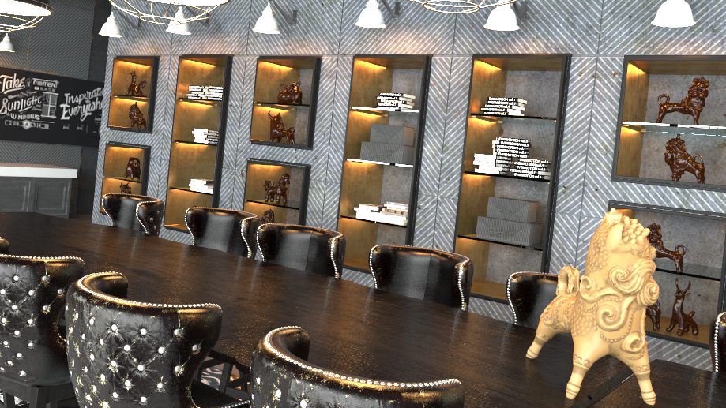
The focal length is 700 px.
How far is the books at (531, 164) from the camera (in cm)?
524.6
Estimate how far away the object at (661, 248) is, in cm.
454.6
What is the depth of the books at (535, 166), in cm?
525.1
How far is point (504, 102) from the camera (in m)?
5.376
